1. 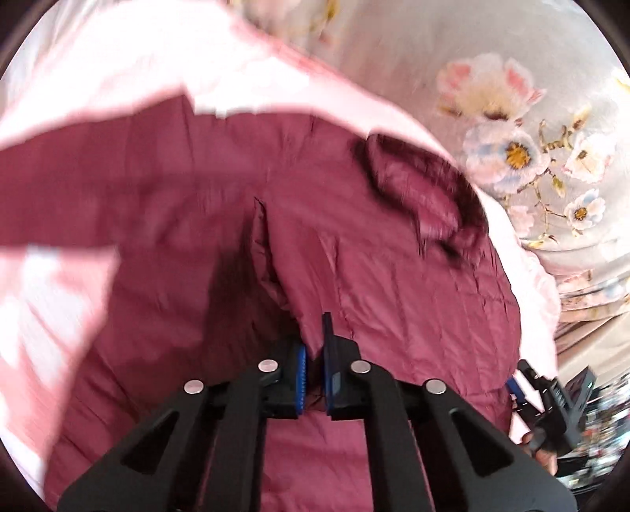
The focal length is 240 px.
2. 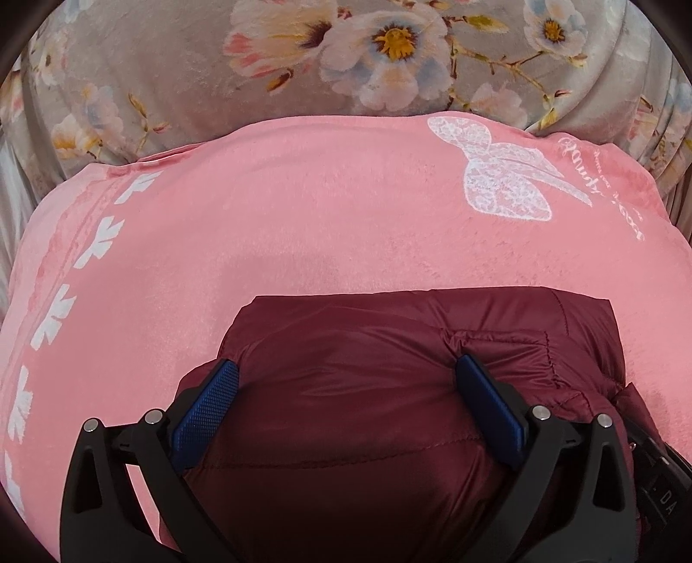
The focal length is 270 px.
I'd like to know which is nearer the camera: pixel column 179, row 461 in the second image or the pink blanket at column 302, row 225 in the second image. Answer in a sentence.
Pixel column 179, row 461 in the second image is nearer the lens.

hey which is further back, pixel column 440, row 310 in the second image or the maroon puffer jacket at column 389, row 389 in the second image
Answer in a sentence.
Pixel column 440, row 310 in the second image is deeper.

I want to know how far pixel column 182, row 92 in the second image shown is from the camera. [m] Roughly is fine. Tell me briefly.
0.30 m, roughly.

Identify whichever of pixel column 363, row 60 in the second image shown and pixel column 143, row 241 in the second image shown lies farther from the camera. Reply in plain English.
Pixel column 363, row 60 in the second image shown, by depth.

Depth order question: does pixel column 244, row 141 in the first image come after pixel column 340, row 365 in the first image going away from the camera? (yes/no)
Yes

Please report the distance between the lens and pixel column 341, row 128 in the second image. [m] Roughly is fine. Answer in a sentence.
I'd estimate 0.34 m.

